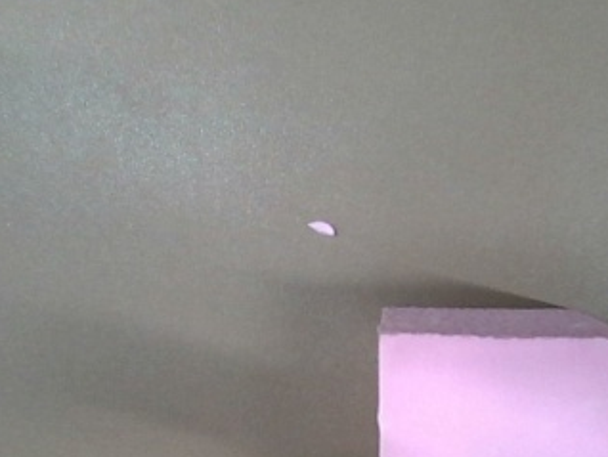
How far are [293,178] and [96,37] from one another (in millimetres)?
80

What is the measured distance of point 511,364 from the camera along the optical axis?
0.175m

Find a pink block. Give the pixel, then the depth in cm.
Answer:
[503,448], 17.6 cm

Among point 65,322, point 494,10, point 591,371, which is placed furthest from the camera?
point 65,322

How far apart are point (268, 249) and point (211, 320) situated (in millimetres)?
31

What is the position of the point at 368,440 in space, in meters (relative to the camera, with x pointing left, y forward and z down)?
(-0.021, 0.240, 0.070)

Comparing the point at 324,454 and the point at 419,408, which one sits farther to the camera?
the point at 324,454

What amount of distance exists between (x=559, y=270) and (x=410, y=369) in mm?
78

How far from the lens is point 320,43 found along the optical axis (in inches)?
9.47

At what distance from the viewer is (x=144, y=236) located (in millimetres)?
249

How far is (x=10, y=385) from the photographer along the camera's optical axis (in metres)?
0.257

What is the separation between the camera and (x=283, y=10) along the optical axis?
0.794 ft

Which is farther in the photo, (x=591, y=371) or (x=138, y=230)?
(x=138, y=230)

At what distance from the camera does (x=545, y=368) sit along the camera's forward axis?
0.174 metres

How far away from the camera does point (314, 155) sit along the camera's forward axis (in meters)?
0.241

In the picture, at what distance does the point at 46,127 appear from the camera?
253 millimetres

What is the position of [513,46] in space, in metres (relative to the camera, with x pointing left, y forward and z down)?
(-0.062, 0.233, -0.054)

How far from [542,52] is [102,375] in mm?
176
